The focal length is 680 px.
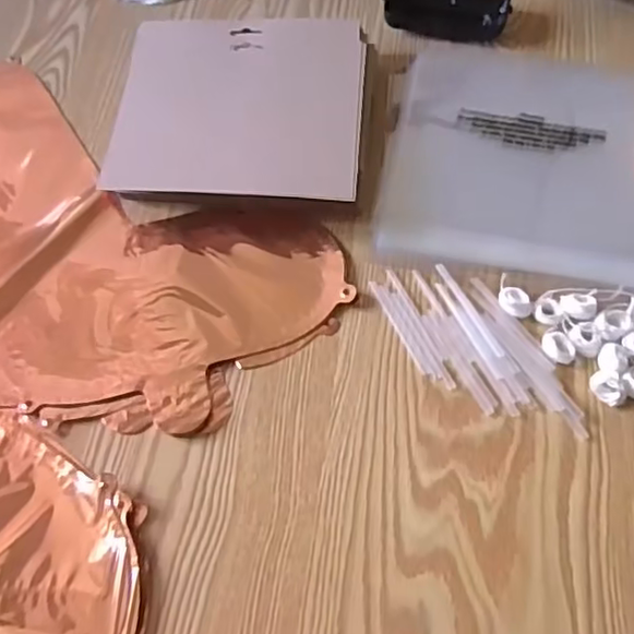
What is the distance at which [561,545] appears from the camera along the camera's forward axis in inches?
16.48

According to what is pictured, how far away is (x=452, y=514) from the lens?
16.82 inches

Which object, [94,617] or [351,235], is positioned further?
[351,235]

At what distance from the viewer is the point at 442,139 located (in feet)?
1.806

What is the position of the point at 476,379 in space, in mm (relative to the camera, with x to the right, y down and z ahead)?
(106, 41, 465)

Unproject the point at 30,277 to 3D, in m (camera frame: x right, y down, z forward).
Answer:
(-0.224, -0.031, 0.516)

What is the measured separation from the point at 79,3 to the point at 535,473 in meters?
0.600

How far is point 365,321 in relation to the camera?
0.487 metres

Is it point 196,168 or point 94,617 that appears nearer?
point 94,617

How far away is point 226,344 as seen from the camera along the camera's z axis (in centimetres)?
47.9

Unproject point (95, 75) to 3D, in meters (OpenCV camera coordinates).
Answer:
(-0.209, -0.227, 0.613)

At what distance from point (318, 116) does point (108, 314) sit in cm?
23.8

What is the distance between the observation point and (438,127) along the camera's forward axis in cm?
55.8

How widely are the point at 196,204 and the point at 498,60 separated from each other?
0.298 m

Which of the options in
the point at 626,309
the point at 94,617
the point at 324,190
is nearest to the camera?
the point at 94,617

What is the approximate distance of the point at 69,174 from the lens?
22.04 inches

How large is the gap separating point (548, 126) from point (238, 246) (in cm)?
27.1

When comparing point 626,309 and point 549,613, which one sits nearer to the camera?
point 549,613

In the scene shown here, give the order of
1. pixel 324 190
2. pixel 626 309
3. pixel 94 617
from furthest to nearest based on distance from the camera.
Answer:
pixel 324 190 → pixel 626 309 → pixel 94 617

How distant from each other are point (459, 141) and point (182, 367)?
11.27 inches

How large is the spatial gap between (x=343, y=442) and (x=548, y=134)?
30.2cm

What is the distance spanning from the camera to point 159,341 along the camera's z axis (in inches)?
18.92

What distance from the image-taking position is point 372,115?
0.572m
